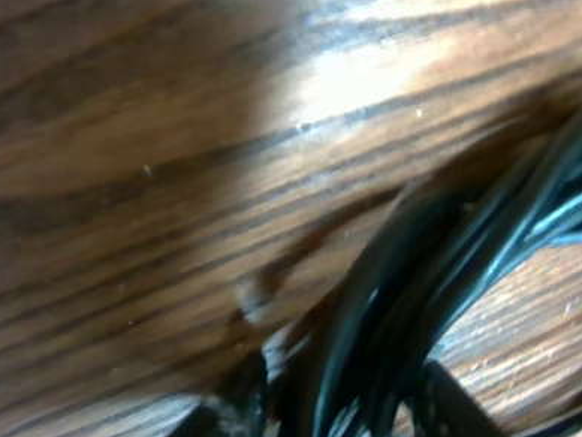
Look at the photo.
> what depth is the spot at pixel [579, 151] at
A. 84 mm B. 178 mm
A
> Where along the depth axis is the spot at pixel [325, 60], counting from the camera?
A. 76 mm B. 41 mm
A
> Next, the distance between the spot at pixel [232, 104] and the spot at pixel [389, 237].
A. 21 mm B. 38 mm
B
> What distance is the spot at pixel [232, 104] from the camera at?
A. 133 mm B. 75 mm
B
> What is the true 3D distance from the spot at pixel [412, 114] to the spot at pixel [39, 315]?
A. 44 mm B. 27 mm C. 111 mm D. 70 mm
D
> Give me the depth of the spot at pixel [412, 114].
A. 163 mm B. 83 mm C. 321 mm
B
> Guess how far the spot at pixel [39, 315] is from the lens.
A. 51 mm B. 82 mm
B
